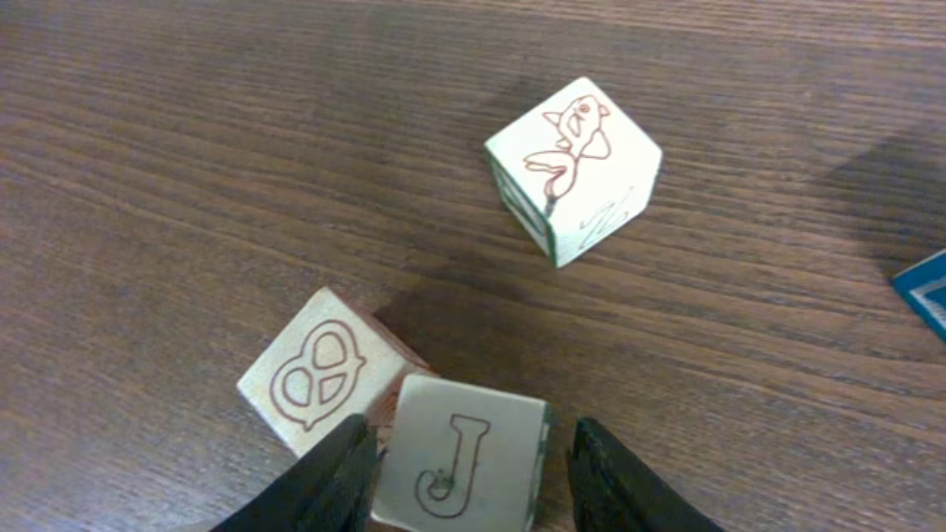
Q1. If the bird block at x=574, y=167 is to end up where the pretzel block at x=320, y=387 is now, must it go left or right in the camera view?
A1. left

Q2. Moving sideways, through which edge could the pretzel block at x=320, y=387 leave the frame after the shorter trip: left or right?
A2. left

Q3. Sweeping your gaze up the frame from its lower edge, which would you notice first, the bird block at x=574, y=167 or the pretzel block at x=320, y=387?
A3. the pretzel block

